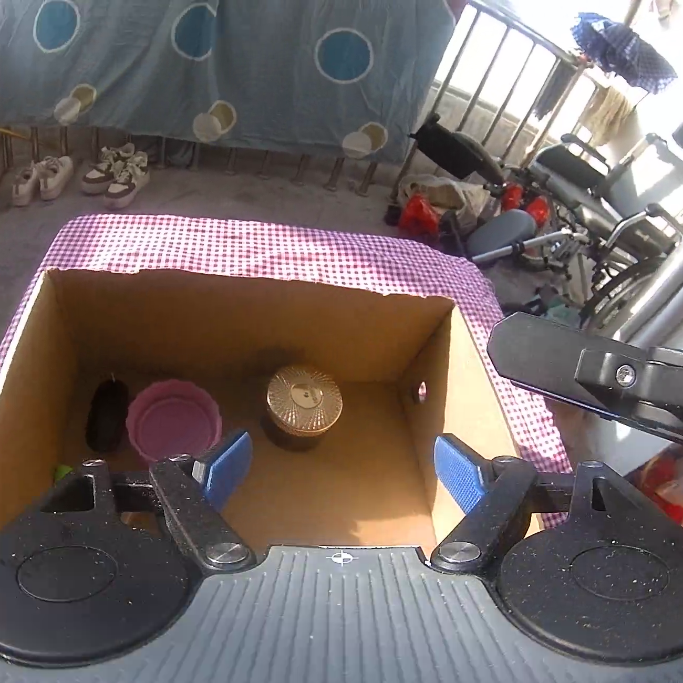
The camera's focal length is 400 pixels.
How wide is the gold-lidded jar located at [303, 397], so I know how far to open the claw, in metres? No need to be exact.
0.05m
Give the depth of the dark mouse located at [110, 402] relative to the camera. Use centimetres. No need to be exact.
26cm, roughly.
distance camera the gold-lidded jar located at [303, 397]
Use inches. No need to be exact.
Roughly 11in.
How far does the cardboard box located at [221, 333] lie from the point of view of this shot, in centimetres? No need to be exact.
It's about 29cm away.
